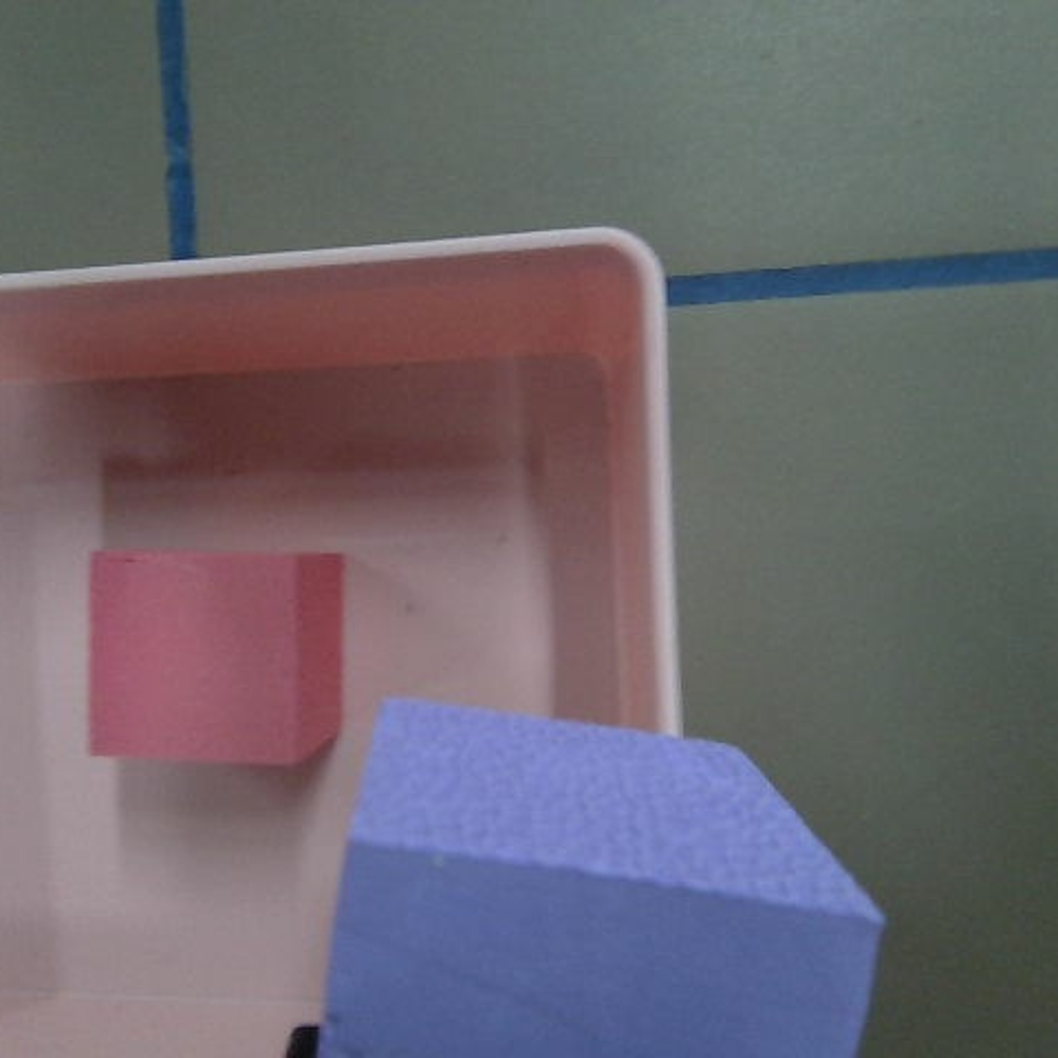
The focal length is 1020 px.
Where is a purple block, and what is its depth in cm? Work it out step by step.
Pixel: (571, 891)
Opposite edges: (344, 875), (875, 942)
Span in the image = sqrt((875 - 344)^2 + (942 - 875)^2) = 535 px
Actual span ≈ 6.1 cm
Distance = focal length * actual span / span in the image = 1020 * 6.1 / 535 = 11.6 cm
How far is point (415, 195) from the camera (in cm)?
35.2
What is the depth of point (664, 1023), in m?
0.12
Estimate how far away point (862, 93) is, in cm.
33.1
